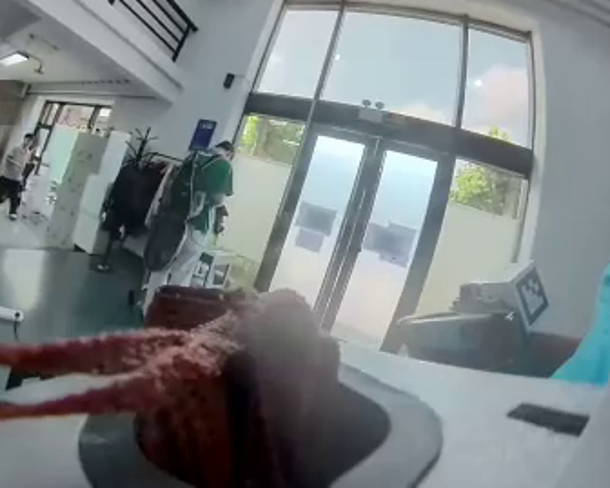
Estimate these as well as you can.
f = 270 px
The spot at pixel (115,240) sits 2.57 metres from the camera.
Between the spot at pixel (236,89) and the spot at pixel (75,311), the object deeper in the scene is the spot at pixel (236,89).
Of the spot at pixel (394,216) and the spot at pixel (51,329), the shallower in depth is the spot at pixel (51,329).
